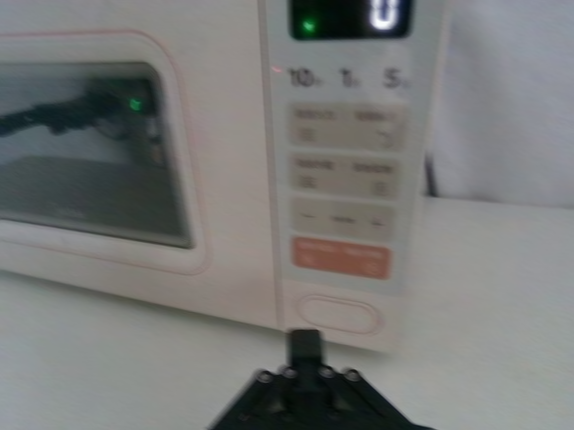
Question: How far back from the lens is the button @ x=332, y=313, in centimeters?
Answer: roughly 23.5 centimeters

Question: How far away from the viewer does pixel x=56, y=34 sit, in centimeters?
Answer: roughly 19.7 centimeters

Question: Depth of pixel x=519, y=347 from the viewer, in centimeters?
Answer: roughly 26.0 centimeters

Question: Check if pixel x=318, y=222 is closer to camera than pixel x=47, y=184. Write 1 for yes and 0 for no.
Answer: 1

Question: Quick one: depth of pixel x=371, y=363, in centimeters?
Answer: roughly 25.3 centimeters

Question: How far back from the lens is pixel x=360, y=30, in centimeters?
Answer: roughly 15.2 centimeters

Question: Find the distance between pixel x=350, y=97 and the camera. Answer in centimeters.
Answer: roughly 16.6 centimeters

